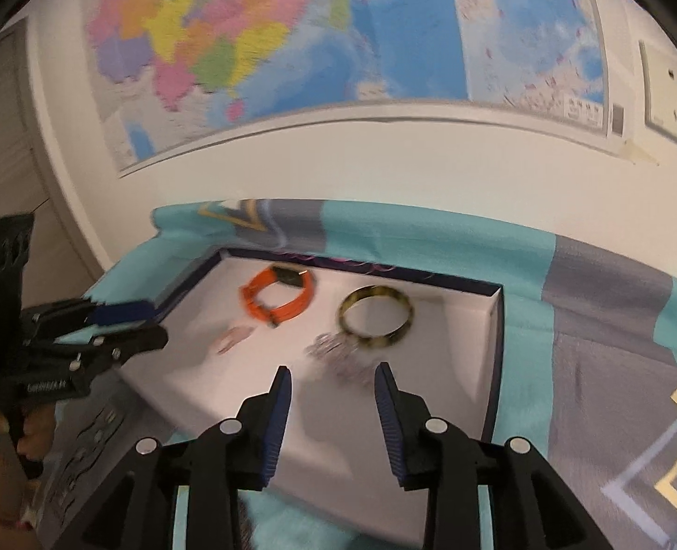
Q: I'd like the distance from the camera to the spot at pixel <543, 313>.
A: 19.4cm or so.
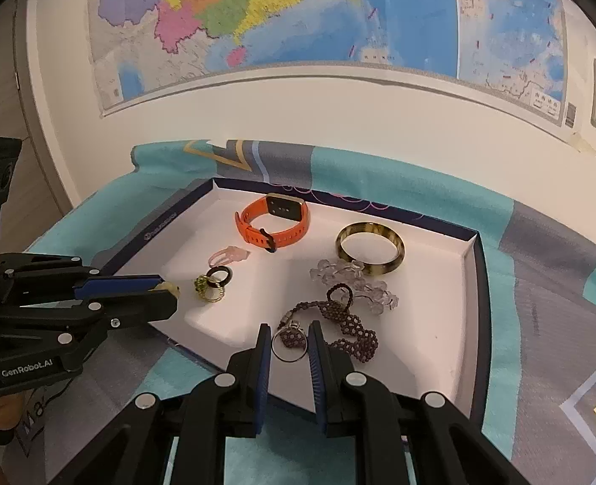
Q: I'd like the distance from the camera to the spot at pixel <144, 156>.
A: 46.1cm or so.
